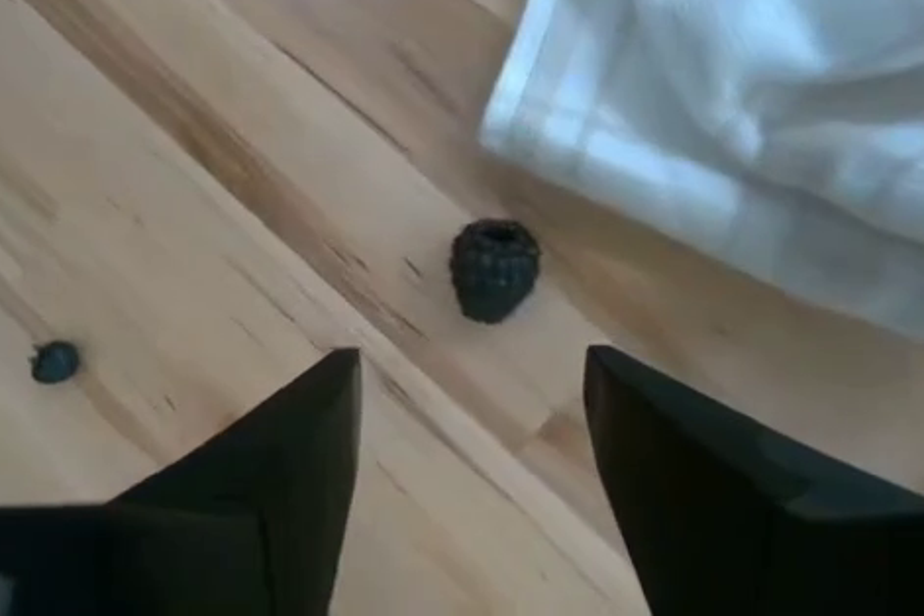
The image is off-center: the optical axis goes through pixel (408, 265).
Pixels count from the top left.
Where would the dark berry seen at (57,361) be in the camera's coordinate system (x right, y down, z forward)? Give x, y, z in metres.
=> -0.123, 0.033, 0.215
camera frame (x right, y down, z forward): where is the blackberry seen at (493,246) relative to the fingertip point, in metres?
=> 0.007, -0.023, 0.045
